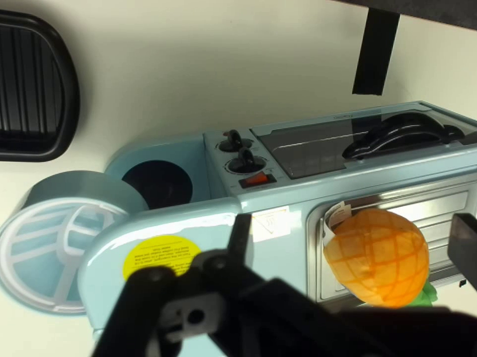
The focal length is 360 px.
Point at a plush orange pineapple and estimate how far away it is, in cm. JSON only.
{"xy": [377, 258], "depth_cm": 30.3}
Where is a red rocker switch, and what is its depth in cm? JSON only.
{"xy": [257, 179], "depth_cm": 32.9}
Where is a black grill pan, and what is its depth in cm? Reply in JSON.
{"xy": [10, 89], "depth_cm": 39.7}
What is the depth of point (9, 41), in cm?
37.8
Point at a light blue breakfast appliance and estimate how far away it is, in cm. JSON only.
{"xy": [278, 270], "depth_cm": 34.2}
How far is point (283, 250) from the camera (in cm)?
33.5
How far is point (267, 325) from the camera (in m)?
0.088
